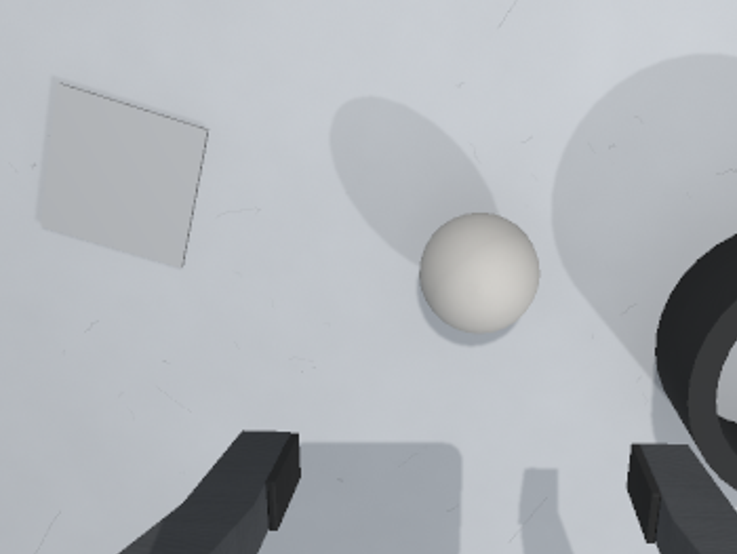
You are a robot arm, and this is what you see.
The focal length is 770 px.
The tile at (123, 175) is at a depth of 29.8 cm.
The distance separating the spot at (354, 222) and the ball at (479, 272) is roughly 6.3 cm.
Comparing how far the ball at (479, 272) and the spot at (367, 175) are from the camera, the farther is the spot at (367, 175).
